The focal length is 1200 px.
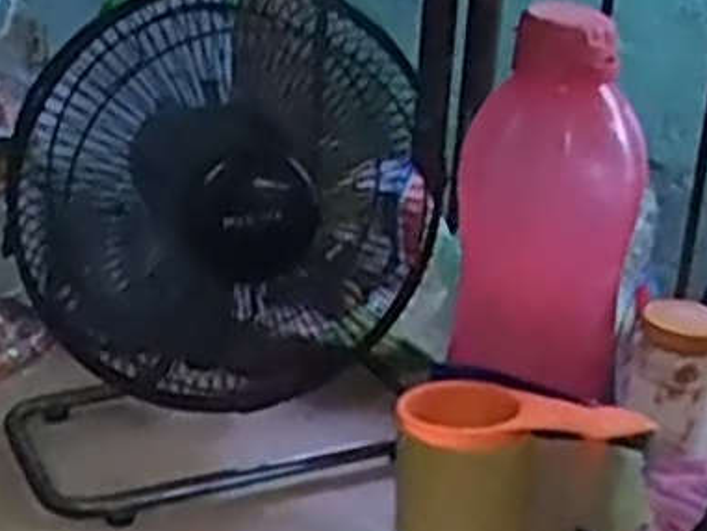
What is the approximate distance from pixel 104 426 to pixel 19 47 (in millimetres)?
291

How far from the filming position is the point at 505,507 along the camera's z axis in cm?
72.3

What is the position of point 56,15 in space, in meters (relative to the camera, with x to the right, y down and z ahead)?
(-0.216, -0.182, 0.856)

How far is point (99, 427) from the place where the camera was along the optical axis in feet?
2.75

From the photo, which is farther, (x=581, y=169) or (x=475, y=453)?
(x=581, y=169)

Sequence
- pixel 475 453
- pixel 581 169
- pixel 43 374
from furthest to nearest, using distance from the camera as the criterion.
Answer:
pixel 43 374
pixel 581 169
pixel 475 453

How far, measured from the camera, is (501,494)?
719 millimetres

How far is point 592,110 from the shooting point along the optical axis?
2.445ft

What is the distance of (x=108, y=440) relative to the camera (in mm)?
833

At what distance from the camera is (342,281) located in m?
1.04

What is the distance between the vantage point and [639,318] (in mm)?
809

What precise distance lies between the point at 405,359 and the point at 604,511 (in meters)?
0.23

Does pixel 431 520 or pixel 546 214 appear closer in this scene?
pixel 431 520

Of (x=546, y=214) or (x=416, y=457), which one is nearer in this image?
(x=416, y=457)

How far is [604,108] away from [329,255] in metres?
0.36

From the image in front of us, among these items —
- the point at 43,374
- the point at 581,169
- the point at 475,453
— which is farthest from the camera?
the point at 43,374

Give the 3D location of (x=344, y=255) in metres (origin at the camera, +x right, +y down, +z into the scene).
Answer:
(-0.008, -0.009, 1.048)

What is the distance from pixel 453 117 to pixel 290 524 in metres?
0.51

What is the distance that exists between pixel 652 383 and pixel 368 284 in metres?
0.31

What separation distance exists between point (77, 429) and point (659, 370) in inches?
15.73

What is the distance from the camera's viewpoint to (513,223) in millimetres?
866

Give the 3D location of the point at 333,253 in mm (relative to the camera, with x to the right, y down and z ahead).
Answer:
(-18, -11, 1047)

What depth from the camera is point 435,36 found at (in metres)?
1.13
